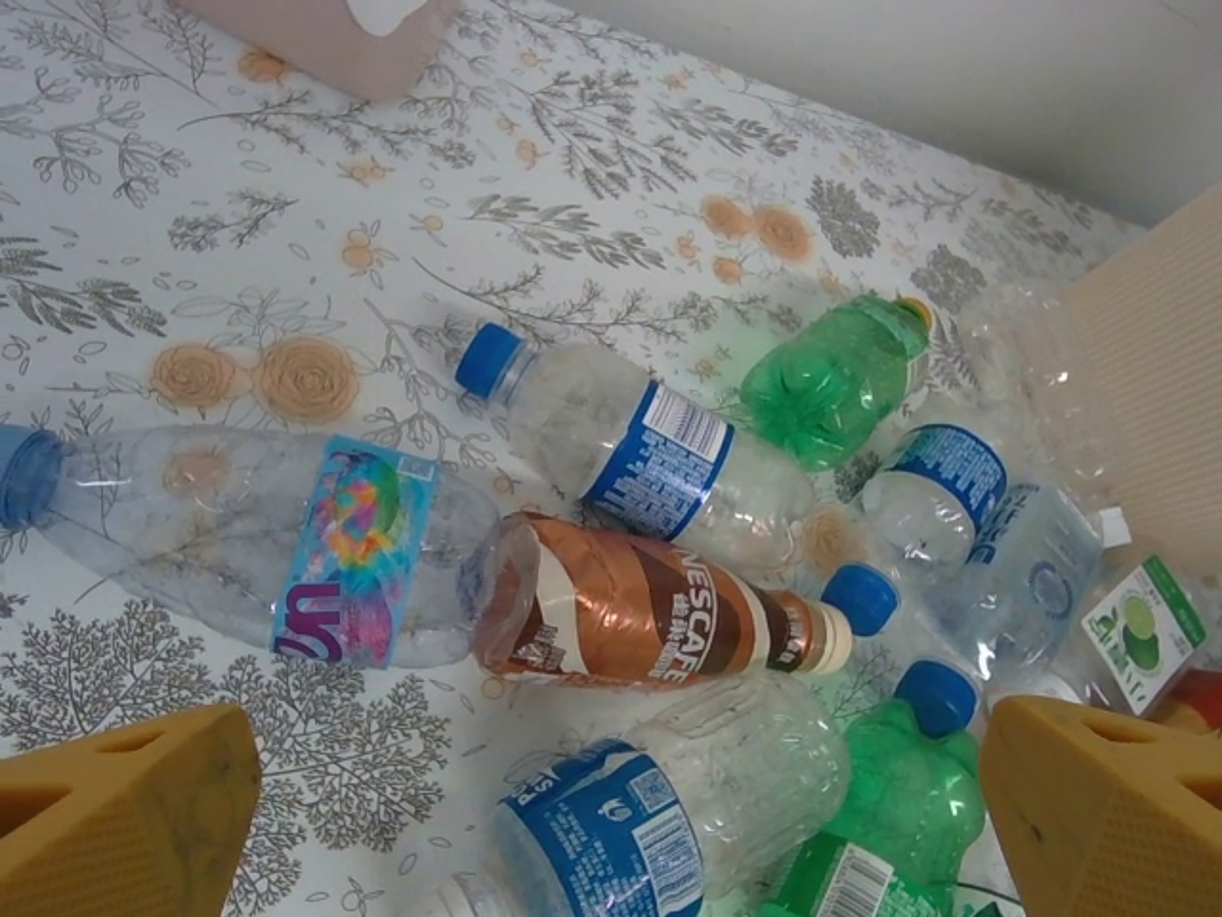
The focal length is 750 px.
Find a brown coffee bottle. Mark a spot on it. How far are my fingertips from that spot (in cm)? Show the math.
Where the fingertips would meet: pixel (617, 739), depth ≈ 9.3 cm
Brown coffee bottle: pixel (659, 621), depth ≈ 26.3 cm
Ahead = object depth - fingertip depth = 26.3 - 9.3 = 17.0 cm
Right of the fingertips ≈ 1.8 cm
Down from the fingertips ≈ 2.2 cm
Straight-line distance = √(ahead² + right² + down²) = √(17.0² + 1.8² + 2.2²) = 17.2 cm
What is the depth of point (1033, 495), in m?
0.384
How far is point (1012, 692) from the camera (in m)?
0.355
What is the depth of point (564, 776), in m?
0.244
